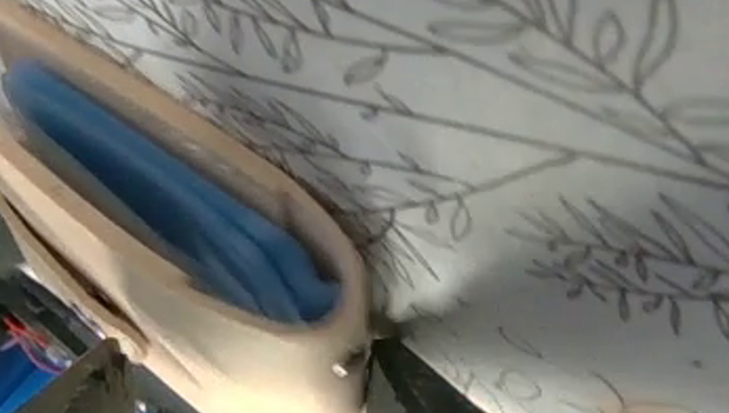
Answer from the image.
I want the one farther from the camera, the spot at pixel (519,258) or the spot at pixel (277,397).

the spot at pixel (277,397)

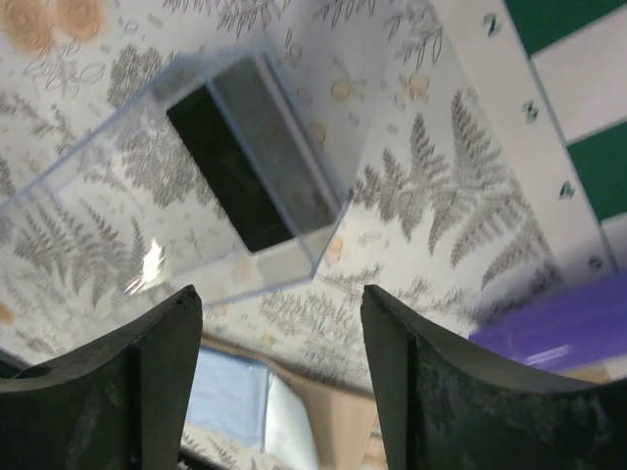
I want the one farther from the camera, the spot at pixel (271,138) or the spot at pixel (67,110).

the spot at pixel (67,110)

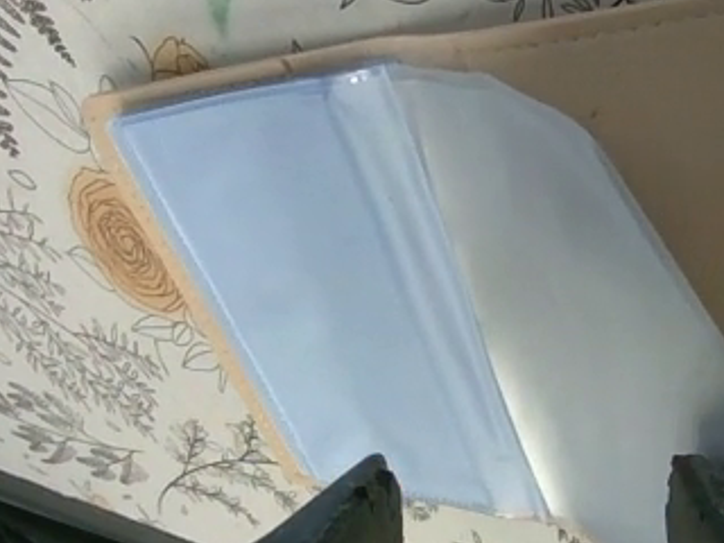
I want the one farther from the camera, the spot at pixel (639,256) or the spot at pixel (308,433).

the spot at pixel (308,433)

